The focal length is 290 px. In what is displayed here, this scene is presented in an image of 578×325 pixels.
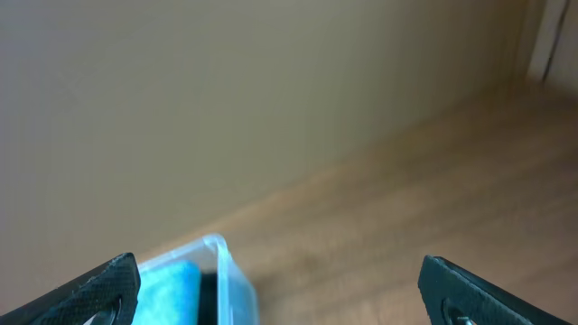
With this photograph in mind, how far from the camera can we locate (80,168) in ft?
1.670

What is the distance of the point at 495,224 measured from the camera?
420mm

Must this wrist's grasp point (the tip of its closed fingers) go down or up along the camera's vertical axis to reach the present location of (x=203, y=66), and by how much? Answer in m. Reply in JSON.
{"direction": "up", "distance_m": 0.181}

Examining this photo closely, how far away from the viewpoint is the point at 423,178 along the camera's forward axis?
52.0 centimetres

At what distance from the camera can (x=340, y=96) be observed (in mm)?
541

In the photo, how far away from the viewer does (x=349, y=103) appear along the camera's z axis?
1.820 ft

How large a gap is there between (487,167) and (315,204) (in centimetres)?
30.1

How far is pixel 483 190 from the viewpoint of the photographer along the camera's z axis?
0.461 meters

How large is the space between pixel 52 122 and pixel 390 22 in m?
0.557

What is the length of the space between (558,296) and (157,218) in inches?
25.89

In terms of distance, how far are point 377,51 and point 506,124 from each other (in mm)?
273

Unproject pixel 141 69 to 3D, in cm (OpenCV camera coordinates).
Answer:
(-21.6, -13.6, 43.3)

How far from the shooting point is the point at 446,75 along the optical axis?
566 mm

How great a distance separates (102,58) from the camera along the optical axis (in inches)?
16.18

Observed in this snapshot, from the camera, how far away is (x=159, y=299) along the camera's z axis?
1.307 ft

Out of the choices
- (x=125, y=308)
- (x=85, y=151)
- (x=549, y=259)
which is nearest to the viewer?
(x=125, y=308)

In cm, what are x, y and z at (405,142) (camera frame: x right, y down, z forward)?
(24.3, -3.9, 59.4)

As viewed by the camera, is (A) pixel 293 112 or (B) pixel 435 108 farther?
(B) pixel 435 108

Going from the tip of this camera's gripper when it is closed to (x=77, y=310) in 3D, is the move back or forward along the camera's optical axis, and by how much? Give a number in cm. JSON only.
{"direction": "back", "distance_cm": 3.0}

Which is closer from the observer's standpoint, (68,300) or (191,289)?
(68,300)

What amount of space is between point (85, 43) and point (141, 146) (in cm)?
17.9

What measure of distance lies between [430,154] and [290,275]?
0.339 m

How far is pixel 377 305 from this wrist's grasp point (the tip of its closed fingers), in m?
0.375

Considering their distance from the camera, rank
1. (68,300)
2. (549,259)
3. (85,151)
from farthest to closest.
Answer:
(85,151), (549,259), (68,300)

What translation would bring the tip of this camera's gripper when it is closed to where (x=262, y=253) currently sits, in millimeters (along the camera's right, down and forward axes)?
(-44, 135, 448)

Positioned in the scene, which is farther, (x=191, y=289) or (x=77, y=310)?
(x=191, y=289)

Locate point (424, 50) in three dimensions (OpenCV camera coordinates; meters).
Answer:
(0.246, -0.199, 0.521)
